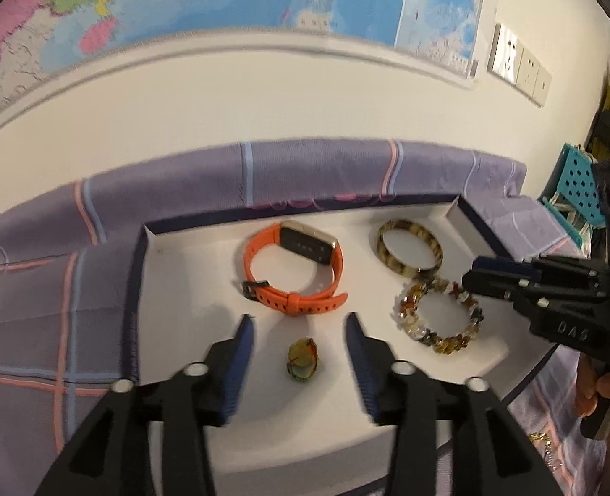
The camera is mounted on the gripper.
1. Point column 259, row 71 is it farther from camera than point column 495, row 132?
No
2. what is distance between point column 277, row 58 and point column 344, row 104
Answer in a sentence.
My estimate is 8.5 cm.
3. Camera distance of point column 384, row 287? Answer in a sentence.
Point column 384, row 287 sits about 18.0 cm away.
4. How far does point column 495, row 132 sit from point column 384, row 287? Tell me briefly.
About 38.2 cm.
